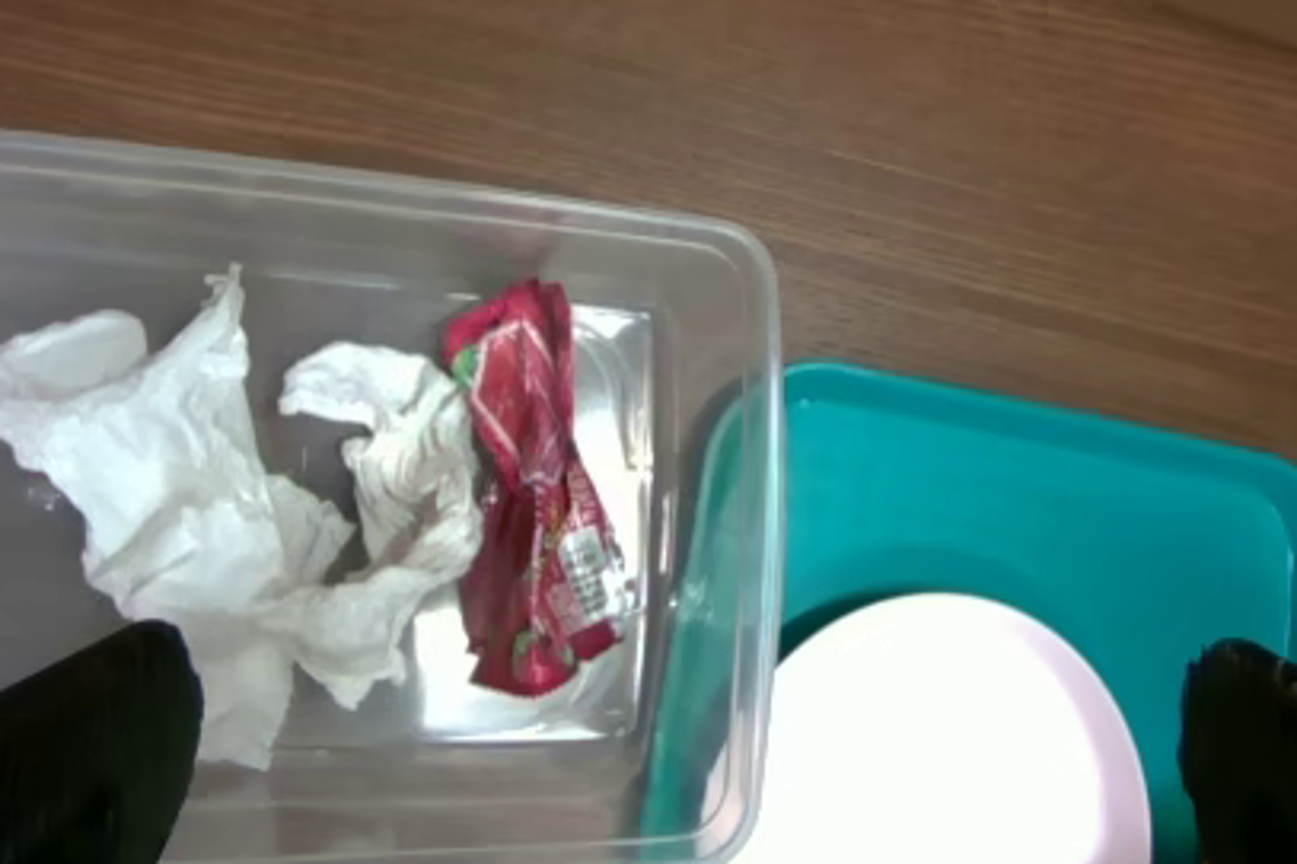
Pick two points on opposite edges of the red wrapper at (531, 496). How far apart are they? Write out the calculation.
Real span ≈ 13.1 cm
Edges: (506, 294), (555, 686)
Apparent span = sqrt((555 - 506)^2 + (686 - 294)^2) = 395 px
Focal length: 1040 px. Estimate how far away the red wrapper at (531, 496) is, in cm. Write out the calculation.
Depth = focal length * real span / apparent span = 1040 * 13.1 / 395 = 34.5 cm
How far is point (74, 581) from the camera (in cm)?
33.9
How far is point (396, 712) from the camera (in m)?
0.354
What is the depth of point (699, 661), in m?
0.375
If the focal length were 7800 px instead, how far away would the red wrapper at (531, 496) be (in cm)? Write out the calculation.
Depth = focal length * real span / apparent span = 7800 * 13.1 / 395 = 258.7 cm
